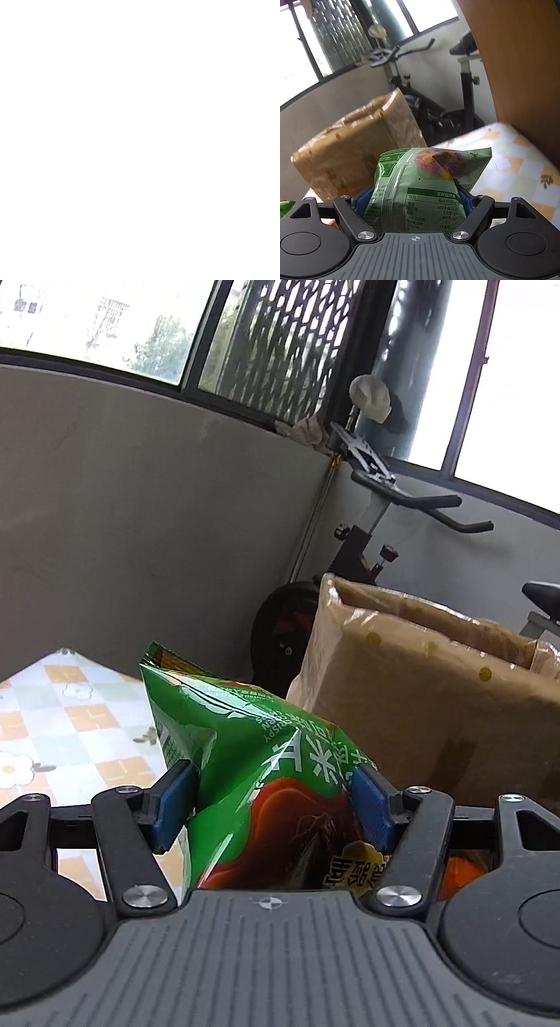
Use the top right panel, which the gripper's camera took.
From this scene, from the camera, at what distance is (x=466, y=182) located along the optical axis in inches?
5.17

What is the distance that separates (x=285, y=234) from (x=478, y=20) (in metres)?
0.577

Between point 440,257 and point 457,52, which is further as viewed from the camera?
point 457,52

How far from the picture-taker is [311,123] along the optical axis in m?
1.099

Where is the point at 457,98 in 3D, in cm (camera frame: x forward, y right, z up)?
(127.8, 30.4, 33.8)

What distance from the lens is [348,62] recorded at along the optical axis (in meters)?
1.467

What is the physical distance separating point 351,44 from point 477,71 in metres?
1.367

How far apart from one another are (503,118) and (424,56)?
3.175 ft

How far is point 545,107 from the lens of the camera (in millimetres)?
386

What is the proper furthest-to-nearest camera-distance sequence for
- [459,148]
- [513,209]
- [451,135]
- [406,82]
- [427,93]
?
[427,93] → [406,82] → [451,135] → [459,148] → [513,209]

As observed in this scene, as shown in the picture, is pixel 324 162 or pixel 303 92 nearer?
pixel 324 162

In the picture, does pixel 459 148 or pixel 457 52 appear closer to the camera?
pixel 459 148

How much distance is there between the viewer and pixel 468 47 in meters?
0.672

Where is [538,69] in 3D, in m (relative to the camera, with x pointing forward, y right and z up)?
(0.346, 0.335, 0.209)

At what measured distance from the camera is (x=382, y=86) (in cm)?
153.7

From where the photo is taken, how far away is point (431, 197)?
9.9 cm

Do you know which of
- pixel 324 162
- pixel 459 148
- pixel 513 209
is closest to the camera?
pixel 513 209

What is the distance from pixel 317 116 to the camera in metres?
1.133

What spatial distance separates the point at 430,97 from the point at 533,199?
1.340m

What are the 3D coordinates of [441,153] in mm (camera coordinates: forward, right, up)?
(123, 16, -10)

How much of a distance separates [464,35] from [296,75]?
139.8 cm

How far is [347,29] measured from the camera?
142.8cm

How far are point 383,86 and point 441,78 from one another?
599mm
